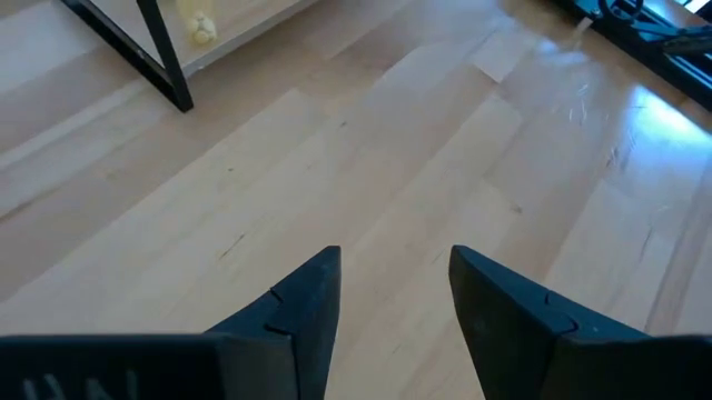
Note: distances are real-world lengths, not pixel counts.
1. What is the direct line distance between the spot at pixel (579, 180) and the spot at pixel (108, 85)? No need to be exact.
0.45 m
2. What distance separates the spot at pixel (579, 180) from the camera? No need to be exact.
0.37 m
3. How distant is the spot at pixel (268, 166) from the spot at pixel (65, 180)? No need to be exact.
0.15 m
